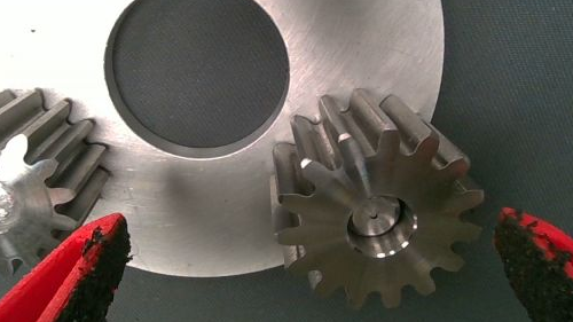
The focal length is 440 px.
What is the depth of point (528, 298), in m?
0.09
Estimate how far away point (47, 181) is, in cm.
10.3
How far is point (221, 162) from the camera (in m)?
0.13
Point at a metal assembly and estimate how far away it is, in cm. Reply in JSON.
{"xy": [374, 187], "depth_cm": 9.9}
